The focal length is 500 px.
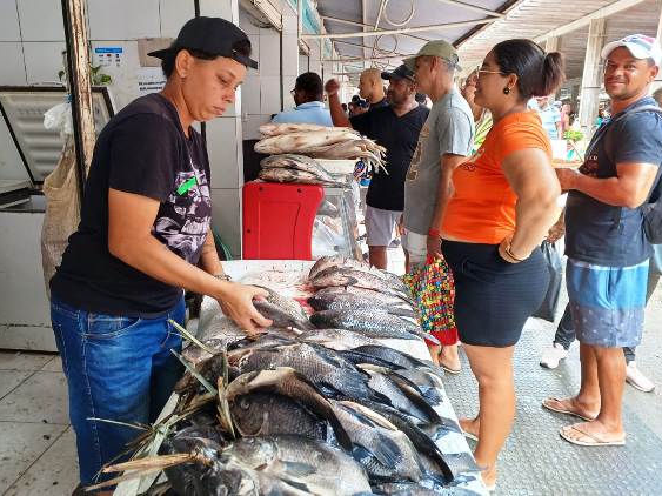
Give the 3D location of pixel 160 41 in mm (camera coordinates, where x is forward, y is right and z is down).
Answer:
(3832, -1315, -1590)

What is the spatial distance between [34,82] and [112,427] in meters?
3.37

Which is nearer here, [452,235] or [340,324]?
[340,324]

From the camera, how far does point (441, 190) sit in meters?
3.20

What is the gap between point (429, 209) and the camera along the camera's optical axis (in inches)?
132

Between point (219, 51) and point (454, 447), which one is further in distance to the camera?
point (219, 51)

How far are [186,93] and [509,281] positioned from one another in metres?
1.55

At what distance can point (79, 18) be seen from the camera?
2002 millimetres

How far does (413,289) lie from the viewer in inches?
122

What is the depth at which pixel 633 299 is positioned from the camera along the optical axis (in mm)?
2892

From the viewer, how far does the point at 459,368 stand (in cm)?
378

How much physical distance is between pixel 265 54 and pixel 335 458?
6.92m

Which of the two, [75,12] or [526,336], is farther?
[526,336]

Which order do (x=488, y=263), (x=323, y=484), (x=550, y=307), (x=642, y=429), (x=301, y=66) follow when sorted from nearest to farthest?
(x=323, y=484) → (x=488, y=263) → (x=642, y=429) → (x=550, y=307) → (x=301, y=66)

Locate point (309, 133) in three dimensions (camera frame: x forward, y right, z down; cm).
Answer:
(354, -15, -81)

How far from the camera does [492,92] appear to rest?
7.11 feet

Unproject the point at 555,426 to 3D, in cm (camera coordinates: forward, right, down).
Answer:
(319, 141, 112)

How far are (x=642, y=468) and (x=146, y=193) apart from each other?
2991mm

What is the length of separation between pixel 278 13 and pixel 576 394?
569cm

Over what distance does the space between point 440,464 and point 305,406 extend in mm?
325

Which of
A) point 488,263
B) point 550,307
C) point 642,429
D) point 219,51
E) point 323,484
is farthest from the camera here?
point 550,307

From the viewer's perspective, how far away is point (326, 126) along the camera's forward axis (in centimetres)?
394

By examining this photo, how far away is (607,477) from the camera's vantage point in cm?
273
